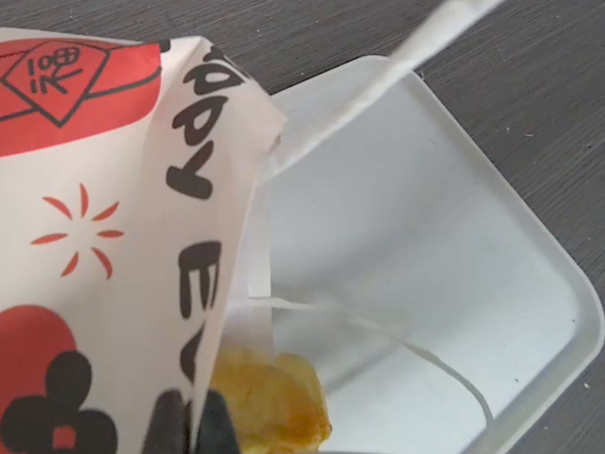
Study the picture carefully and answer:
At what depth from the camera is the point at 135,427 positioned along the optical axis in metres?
0.118

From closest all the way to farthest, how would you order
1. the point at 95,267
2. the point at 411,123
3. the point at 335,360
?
the point at 95,267 → the point at 335,360 → the point at 411,123

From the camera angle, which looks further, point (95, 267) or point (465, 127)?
point (465, 127)

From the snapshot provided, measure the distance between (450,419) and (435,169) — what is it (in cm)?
14.7

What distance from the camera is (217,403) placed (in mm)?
93

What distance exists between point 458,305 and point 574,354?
0.070 meters

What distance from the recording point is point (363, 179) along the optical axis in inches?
14.26

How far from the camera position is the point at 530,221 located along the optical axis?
1.292ft

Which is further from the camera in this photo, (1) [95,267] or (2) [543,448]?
(2) [543,448]

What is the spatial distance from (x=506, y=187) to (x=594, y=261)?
7.4cm

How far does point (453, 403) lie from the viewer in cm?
32.9

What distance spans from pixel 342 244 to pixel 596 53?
1.102ft

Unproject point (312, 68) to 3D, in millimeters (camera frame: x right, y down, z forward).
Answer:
(6, -112, 389)

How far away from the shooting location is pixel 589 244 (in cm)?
41.8

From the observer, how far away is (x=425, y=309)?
344 millimetres

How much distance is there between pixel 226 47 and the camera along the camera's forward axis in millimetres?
366

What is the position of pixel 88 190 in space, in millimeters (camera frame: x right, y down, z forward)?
(-63, -10, 145)

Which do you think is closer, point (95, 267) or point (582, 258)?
point (95, 267)

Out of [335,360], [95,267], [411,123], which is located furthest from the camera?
[411,123]

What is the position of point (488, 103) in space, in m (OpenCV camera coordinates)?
(0.140, -0.093, 0.440)

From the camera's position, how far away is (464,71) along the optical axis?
44.5 cm

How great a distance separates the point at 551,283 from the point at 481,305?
0.191ft

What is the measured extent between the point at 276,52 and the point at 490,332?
0.711 feet
